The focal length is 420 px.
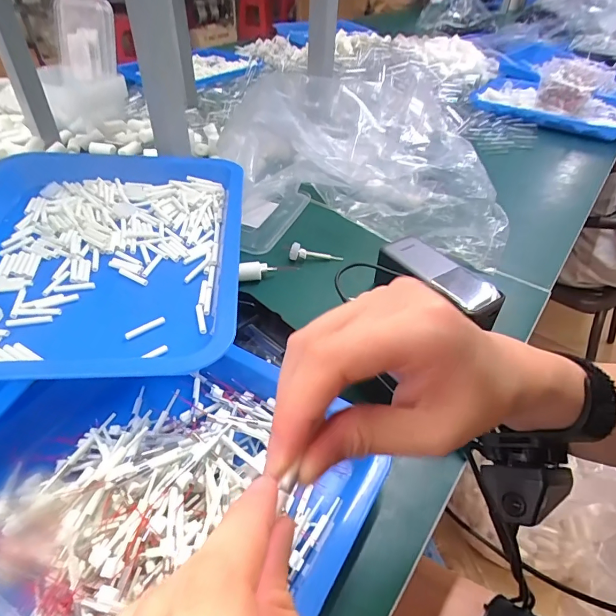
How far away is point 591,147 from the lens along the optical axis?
2.557 ft

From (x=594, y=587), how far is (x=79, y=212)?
1.116m

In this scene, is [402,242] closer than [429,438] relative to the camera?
No

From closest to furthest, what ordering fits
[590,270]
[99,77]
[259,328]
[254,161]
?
[259,328], [254,161], [99,77], [590,270]

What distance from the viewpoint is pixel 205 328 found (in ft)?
1.058

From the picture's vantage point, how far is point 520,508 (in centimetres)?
22.0

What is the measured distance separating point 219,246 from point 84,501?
0.763 feet

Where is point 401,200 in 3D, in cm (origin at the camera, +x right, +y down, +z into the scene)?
(12.5, -14.5, 56.7)

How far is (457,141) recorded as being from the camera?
53.3cm

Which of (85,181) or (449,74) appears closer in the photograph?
(85,181)

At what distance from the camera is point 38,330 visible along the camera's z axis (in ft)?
1.029

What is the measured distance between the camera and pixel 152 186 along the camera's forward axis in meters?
0.489

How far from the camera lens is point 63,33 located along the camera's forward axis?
728 mm

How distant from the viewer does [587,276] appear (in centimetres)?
95.4

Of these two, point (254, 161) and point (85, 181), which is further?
point (254, 161)

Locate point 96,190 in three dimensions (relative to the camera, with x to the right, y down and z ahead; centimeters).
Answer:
(-23.2, -12.9, 46.3)

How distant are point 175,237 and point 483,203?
1.074 ft

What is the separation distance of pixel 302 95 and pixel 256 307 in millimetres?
428

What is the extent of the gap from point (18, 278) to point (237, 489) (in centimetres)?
25.4

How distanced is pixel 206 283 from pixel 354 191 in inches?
10.11

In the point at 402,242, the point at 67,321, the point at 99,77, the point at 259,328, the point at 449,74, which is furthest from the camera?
the point at 449,74

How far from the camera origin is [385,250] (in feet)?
1.450

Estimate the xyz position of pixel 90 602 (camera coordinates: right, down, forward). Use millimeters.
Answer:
(-107, 145, 208)
